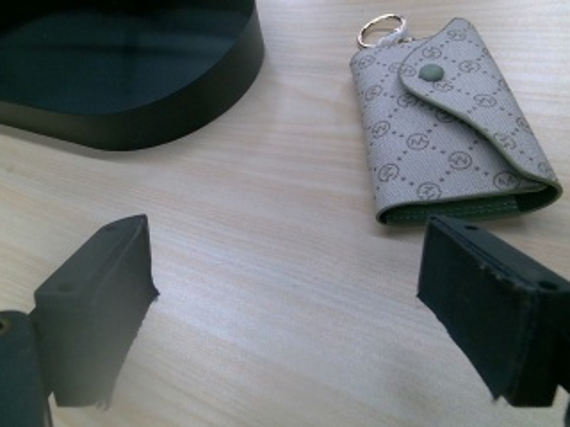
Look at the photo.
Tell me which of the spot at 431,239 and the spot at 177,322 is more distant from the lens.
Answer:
the spot at 177,322
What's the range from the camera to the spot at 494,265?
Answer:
~7.6 centimetres
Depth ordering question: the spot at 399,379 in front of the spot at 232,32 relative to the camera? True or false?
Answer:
true
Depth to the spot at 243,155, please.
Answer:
~20.7 centimetres
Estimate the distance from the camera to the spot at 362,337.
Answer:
~14.6 centimetres
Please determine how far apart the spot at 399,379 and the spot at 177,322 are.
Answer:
~8.8 centimetres
